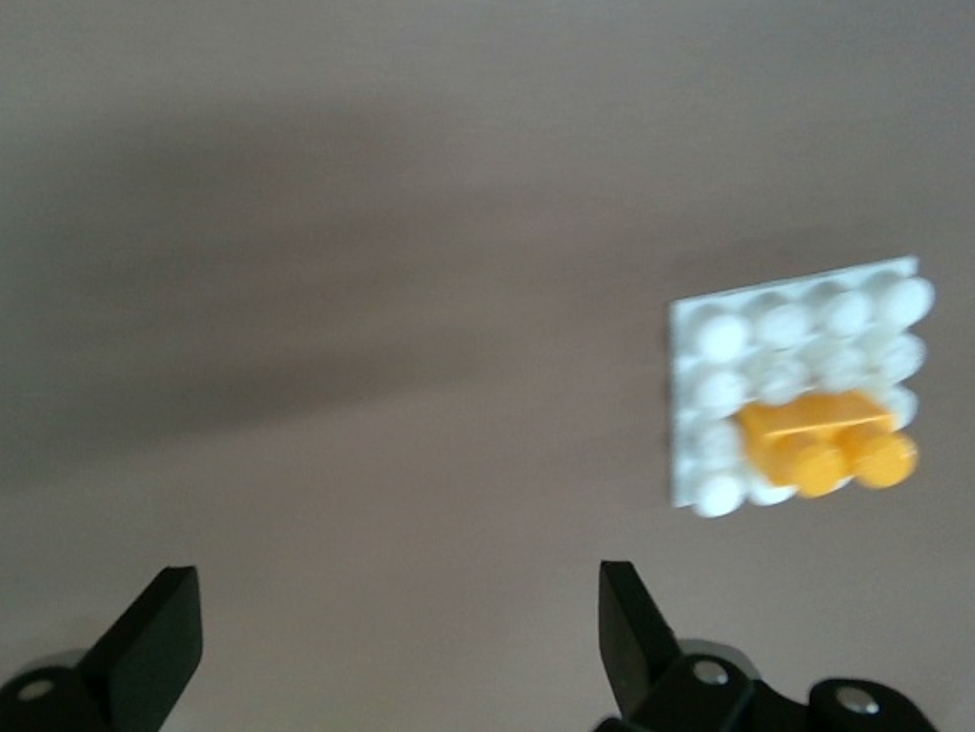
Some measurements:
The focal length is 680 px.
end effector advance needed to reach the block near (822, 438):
6 inches
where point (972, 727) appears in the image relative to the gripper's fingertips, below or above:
Below
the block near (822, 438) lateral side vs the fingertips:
Right
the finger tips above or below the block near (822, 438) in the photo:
Below
